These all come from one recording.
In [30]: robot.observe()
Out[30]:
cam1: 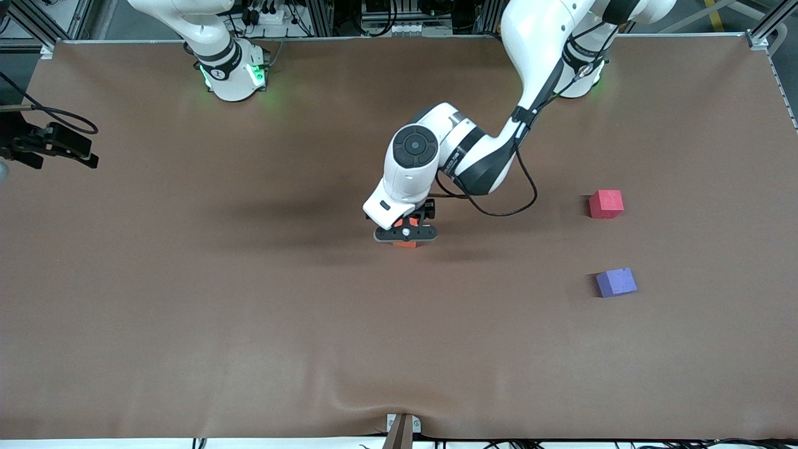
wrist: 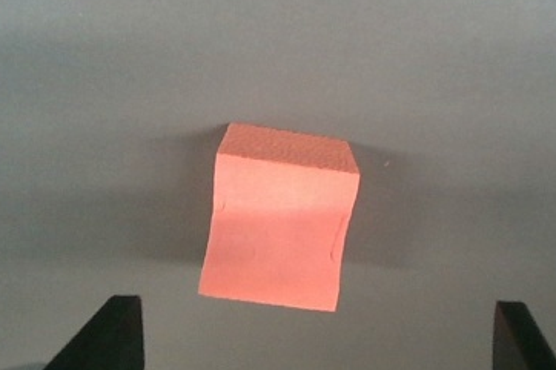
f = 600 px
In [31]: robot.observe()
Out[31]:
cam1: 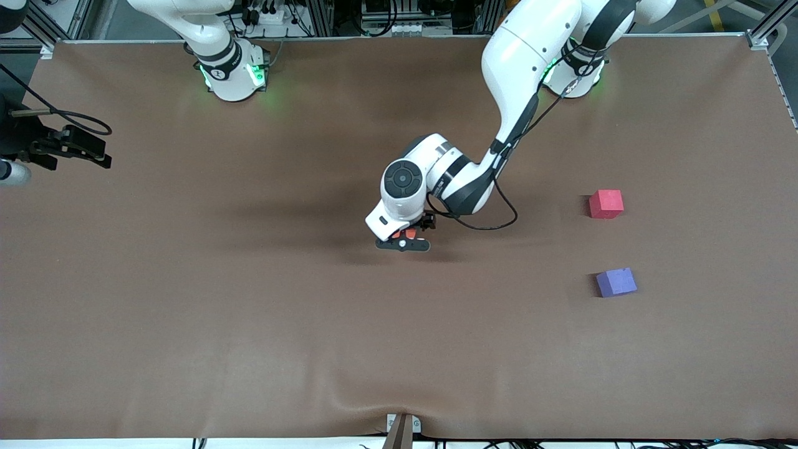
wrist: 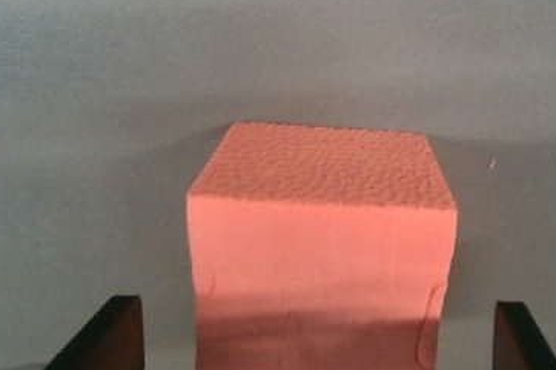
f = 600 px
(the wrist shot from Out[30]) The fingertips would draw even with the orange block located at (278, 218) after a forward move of 77 mm.
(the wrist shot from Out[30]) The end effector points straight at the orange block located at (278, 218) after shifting 21 mm left and 12 mm up.
